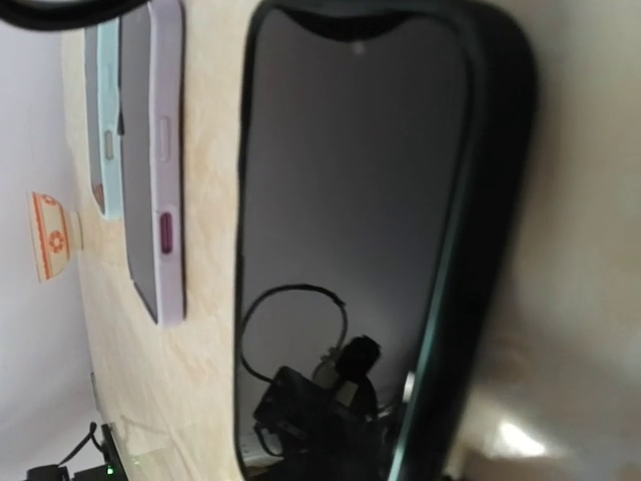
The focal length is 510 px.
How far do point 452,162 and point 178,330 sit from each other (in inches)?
8.19

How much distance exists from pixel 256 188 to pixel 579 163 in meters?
0.08

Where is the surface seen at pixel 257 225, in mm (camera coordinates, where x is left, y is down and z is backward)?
(14, -4, -126)

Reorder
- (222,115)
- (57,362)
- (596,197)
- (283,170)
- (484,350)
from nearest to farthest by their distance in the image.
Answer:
(596,197), (484,350), (283,170), (222,115), (57,362)

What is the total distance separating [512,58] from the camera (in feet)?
0.21

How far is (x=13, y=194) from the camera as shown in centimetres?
65.5

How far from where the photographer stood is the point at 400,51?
75mm

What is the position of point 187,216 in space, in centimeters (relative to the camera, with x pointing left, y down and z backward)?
(5.3, -1.0, -20.9)

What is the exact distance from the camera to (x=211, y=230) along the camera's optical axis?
0.19 meters

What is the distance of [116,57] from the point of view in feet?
0.81

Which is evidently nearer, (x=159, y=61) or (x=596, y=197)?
(x=596, y=197)

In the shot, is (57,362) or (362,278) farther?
(57,362)

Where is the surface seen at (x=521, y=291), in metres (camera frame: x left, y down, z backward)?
(-0.032, 0.008, -0.076)

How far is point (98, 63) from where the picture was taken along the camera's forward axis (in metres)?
0.29

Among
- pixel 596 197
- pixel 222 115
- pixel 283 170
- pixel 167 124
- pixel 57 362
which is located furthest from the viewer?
pixel 57 362

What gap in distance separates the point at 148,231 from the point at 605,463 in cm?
19.7

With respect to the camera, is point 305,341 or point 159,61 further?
point 159,61

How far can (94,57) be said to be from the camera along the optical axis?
29.4 centimetres

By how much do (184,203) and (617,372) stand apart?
0.590 ft

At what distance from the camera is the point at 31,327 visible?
2.406 ft

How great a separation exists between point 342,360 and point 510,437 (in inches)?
1.37

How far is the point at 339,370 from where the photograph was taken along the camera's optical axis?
0.10 meters

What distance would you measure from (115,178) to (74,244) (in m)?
0.33
